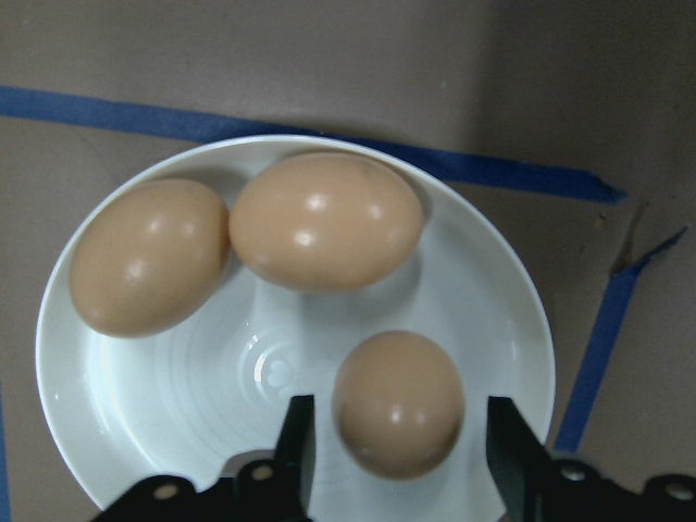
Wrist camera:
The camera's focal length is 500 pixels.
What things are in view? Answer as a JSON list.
["egg", "egg", "egg", "white dish", "blue tape", "black gripper fingers"]
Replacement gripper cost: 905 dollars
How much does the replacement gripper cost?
905 dollars
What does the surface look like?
Brownish-grey, with strips of blue tape
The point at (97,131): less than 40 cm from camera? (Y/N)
Y
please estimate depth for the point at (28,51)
Estimated at 17.2 cm.
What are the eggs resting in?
A white dish
